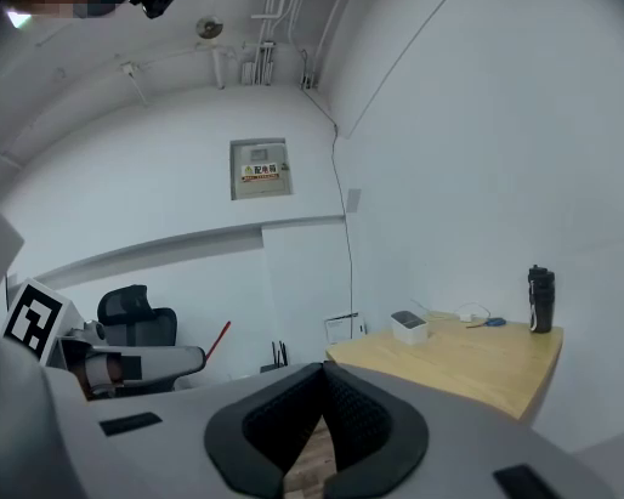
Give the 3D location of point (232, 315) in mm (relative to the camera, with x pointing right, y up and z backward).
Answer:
(-577, -458, -1218)

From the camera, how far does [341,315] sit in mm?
1314

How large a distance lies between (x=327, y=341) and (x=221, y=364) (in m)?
0.803

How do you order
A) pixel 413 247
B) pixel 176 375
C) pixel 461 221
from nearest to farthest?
pixel 176 375
pixel 461 221
pixel 413 247

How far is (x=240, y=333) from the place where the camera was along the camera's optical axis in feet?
3.940

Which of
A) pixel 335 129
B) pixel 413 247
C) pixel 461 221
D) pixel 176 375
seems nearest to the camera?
pixel 176 375

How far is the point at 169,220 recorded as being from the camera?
114.1cm

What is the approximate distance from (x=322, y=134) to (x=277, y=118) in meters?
0.423

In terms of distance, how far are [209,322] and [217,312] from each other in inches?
3.78

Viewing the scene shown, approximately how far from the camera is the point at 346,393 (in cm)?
7.0

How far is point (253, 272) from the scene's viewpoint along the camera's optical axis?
131.4 cm

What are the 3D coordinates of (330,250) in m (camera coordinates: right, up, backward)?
(0.143, -0.008, -1.396)

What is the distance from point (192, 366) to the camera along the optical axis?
0.132 m

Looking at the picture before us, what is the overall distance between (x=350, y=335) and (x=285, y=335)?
473 mm

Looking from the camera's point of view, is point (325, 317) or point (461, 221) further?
point (325, 317)

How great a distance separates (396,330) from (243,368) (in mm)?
1143

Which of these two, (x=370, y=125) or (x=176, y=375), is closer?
(x=176, y=375)

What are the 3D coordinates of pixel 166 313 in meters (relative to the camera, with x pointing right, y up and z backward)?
(-0.663, -0.271, -0.689)

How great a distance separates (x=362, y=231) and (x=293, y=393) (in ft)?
4.607

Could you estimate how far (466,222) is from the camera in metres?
0.597

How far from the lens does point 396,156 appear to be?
3.103ft

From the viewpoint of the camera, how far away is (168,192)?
46.25 inches

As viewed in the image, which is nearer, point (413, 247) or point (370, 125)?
point (413, 247)
